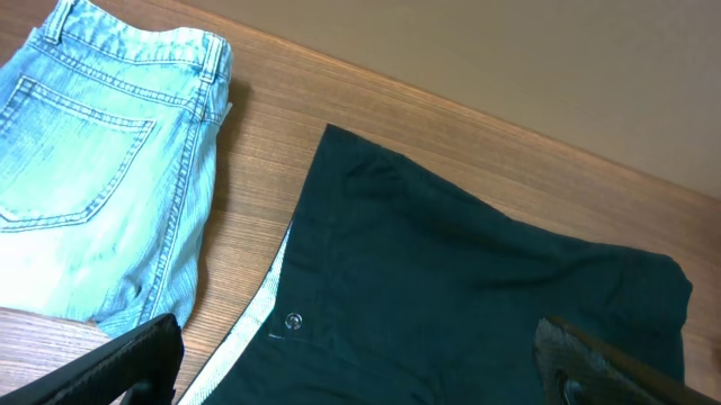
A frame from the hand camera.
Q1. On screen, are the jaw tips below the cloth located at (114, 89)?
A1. yes

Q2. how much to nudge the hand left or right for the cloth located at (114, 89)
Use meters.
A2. 0.240 to the left

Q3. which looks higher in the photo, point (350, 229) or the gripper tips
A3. point (350, 229)

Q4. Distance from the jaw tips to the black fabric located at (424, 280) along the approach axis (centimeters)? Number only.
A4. 25.0

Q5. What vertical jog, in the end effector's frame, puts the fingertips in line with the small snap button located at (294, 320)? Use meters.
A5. 0.181 down

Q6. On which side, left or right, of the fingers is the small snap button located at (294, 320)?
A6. left

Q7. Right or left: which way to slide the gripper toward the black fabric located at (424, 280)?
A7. right

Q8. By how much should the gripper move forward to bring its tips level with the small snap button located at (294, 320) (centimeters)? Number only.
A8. 19.3

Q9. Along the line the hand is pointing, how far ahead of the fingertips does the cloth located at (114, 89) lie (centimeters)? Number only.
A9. 29.4

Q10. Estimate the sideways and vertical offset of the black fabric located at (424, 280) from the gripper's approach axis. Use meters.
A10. 0.069 to the right, 0.178 down

